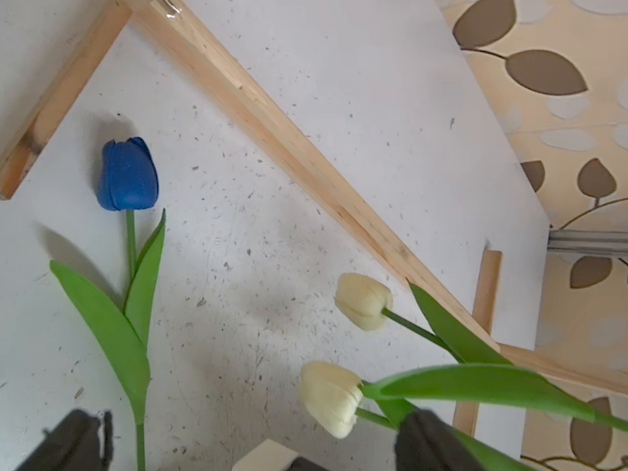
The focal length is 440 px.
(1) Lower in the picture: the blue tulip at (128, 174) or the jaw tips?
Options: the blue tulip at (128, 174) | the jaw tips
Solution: the jaw tips
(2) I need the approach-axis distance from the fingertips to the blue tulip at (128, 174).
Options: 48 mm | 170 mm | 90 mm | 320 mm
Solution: 170 mm
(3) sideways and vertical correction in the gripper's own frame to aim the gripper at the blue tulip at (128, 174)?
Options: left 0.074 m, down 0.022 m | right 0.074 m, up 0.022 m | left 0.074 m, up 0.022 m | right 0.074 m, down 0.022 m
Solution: left 0.074 m, down 0.022 m
